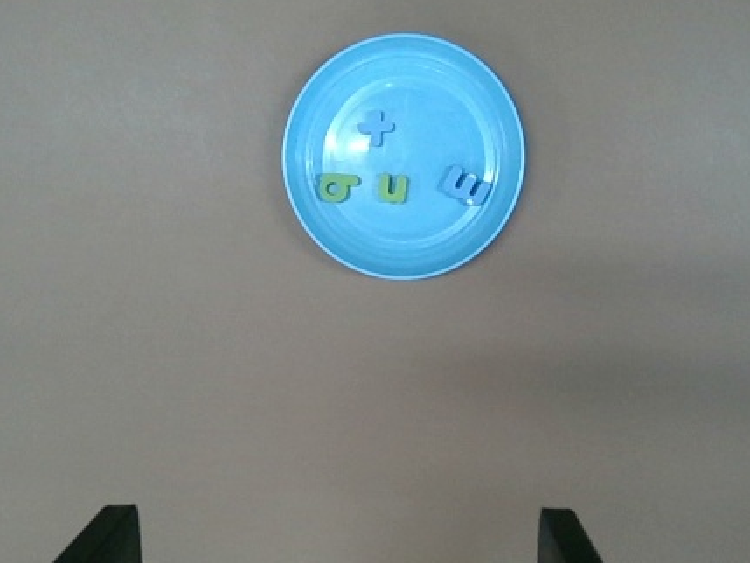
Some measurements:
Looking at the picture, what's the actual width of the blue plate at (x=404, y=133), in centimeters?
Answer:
20.0
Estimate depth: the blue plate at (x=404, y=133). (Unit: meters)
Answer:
0.574
